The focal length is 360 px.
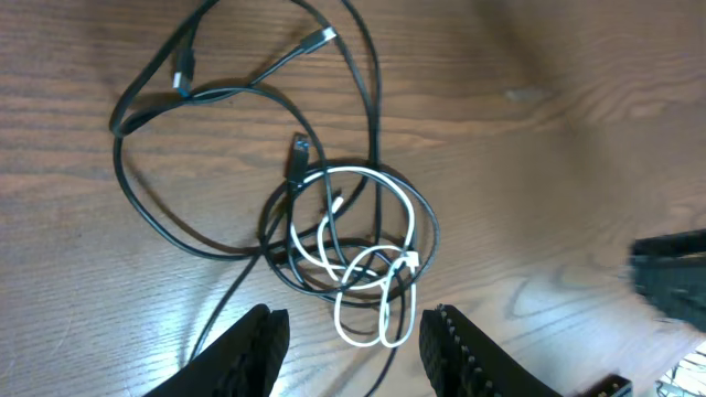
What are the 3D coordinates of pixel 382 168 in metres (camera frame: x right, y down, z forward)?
(0.025, -0.029, 0.341)

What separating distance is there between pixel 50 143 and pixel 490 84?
40.1cm

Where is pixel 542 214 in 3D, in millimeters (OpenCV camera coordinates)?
(236, 20, 452)

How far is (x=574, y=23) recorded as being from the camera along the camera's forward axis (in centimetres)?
47.1

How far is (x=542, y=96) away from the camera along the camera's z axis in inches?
17.51

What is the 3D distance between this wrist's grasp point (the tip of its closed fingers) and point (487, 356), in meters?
0.039

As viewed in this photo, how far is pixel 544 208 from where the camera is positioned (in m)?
0.454

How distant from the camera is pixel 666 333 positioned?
0.615m

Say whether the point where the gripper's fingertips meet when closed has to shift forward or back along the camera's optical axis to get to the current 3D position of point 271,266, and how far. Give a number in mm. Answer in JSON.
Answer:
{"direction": "forward", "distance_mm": 188}

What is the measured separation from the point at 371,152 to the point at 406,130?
4.7cm

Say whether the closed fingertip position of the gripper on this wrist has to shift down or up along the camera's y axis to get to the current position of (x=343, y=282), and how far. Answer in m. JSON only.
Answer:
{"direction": "down", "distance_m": 0.039}

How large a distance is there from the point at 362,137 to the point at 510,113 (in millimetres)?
202

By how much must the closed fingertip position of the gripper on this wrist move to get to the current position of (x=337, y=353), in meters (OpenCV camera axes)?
(-0.016, 0.107, 0.231)

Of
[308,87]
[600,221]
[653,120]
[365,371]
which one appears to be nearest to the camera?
[308,87]

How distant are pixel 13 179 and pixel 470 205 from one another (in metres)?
0.381

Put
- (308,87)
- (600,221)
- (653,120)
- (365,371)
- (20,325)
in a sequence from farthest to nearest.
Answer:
1. (653,120)
2. (600,221)
3. (365,371)
4. (308,87)
5. (20,325)

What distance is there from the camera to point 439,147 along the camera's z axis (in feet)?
1.221

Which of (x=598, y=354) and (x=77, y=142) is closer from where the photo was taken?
(x=77, y=142)

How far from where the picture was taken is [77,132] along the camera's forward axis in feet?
0.765

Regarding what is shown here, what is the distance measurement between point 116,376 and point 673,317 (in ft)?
1.073

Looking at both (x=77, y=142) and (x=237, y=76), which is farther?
(x=237, y=76)

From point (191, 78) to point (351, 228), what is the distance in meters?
0.177

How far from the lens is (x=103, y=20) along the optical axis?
0.779 ft

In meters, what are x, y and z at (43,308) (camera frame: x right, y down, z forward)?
(-0.201, 0.070, 0.228)

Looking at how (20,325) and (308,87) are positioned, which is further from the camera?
(308,87)

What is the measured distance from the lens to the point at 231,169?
0.913 feet

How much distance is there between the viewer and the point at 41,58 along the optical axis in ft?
0.733
